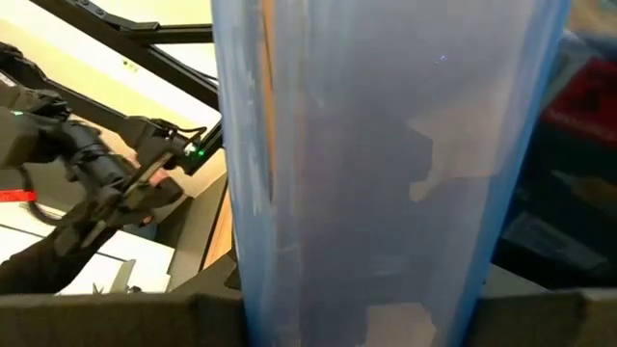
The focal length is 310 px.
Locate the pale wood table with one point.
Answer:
[221, 231]

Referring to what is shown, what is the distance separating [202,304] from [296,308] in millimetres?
30

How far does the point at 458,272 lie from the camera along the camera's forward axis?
0.06 m

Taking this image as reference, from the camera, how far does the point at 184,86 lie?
52.1cm

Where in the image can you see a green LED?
[201, 149]

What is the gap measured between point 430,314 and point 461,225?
0.02m

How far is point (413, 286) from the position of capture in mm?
60

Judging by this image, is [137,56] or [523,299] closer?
[523,299]

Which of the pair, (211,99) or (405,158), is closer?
(405,158)

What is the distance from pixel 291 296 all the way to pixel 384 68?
1.76 inches

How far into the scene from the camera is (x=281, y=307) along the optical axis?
0.204 ft

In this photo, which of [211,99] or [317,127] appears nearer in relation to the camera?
[317,127]

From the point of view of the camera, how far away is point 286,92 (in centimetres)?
5.2

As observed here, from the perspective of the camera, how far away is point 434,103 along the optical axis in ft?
0.17

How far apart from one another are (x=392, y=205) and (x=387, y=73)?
0.02 meters

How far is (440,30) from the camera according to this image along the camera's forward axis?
47 mm

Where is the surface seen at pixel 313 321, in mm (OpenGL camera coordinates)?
(1, -29, -61)

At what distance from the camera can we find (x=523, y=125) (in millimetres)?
54

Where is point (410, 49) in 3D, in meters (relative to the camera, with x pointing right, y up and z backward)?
(0.016, 0.020, -0.049)
